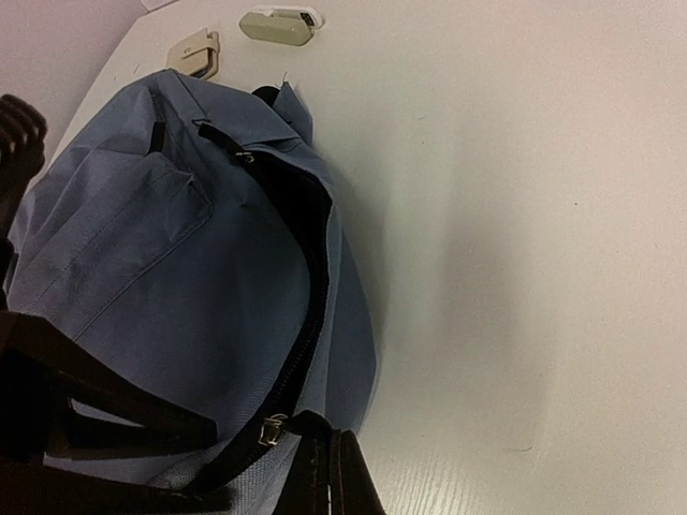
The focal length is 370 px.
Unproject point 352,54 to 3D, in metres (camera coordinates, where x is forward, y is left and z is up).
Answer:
(0.328, -0.017, 0.201)

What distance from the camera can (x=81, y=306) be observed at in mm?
212

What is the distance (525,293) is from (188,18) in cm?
61.7

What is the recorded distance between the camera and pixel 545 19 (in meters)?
0.271

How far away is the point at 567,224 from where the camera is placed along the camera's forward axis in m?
0.215

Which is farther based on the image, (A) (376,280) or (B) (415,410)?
(A) (376,280)

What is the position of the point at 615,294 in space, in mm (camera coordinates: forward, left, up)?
(190, -180, -23)

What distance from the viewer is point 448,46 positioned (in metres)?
0.294

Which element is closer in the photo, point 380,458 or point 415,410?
point 380,458

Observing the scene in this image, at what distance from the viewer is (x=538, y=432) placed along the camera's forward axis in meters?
0.183

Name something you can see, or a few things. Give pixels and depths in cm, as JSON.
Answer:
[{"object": "metal slider", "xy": [271, 429], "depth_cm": 10.2}]

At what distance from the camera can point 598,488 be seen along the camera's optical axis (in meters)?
0.157

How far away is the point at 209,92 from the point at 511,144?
0.243 m

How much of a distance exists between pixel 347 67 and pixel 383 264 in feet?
0.664

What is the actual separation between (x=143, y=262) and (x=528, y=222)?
0.860 ft

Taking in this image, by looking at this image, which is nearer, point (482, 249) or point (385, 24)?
point (482, 249)

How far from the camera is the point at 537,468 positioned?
176mm

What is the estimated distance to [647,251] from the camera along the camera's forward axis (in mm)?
189
